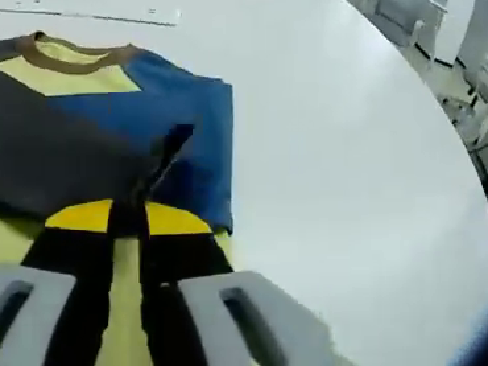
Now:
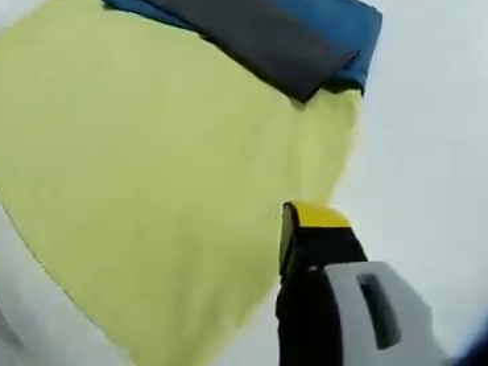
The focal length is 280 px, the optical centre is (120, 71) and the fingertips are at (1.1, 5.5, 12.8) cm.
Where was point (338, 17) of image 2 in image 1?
[171, 115]
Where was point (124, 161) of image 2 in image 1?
out of view
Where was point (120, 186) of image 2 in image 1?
out of view
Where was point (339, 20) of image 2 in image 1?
[173, 118]
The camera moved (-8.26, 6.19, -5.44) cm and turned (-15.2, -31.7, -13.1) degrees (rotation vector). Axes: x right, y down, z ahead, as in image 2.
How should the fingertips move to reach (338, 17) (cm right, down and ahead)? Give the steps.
Match in image 1: (171, 115)
Lens distortion: too large to triangulate
Depth ≈ 22.2 cm
Right of the camera ≈ 22.6 cm
Down from the camera ≈ -5.6 cm
Offset = (right, down, depth) − fingertips = (22.6, -5.6, 22.2) − (1.1, 5.5, 12.8) = (21.5, -11.1, 9.4) cm
Would closing now pinch that exact spot? no
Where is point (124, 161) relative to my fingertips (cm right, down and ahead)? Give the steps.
Match in image 1: out of view, so can't triangulate
Depth ≈ 17.8 cm
Right of the camera ≈ 0.2 cm
Down from the camera ≈ 6.0 cm
Offset = (right, down, depth) − fingertips = (0.2, 6.0, 17.8) − (1.1, 5.5, 12.8) = (-0.9, 0.5, 5.0) cm
Would closing now pinch that exact spot? no
